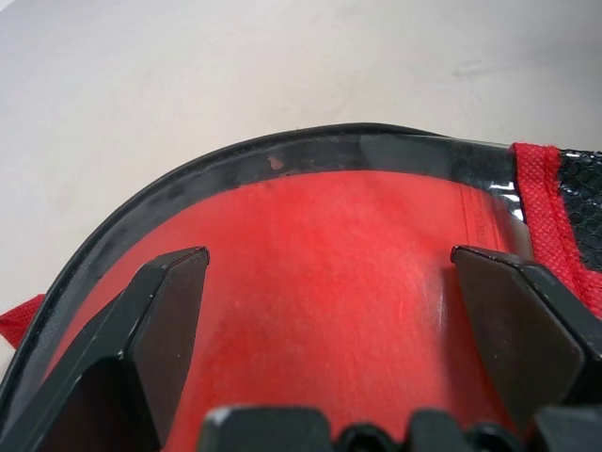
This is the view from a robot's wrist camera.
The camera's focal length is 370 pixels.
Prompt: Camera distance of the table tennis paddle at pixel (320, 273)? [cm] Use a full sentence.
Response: The distance from the camera to the table tennis paddle at pixel (320, 273) is 11.4 cm.

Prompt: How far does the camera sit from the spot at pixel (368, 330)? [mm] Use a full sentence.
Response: Seen from the camera, the spot at pixel (368, 330) lies at a depth of 103 mm.

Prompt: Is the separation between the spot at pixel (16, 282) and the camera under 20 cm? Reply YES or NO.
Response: YES.

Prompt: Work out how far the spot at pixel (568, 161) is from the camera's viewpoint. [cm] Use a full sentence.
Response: The z-distance from the camera to the spot at pixel (568, 161) is 11.0 cm.

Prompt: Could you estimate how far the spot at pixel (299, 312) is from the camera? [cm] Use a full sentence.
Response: The range from the camera to the spot at pixel (299, 312) is 10.9 cm.

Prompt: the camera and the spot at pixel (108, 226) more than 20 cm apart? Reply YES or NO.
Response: NO.

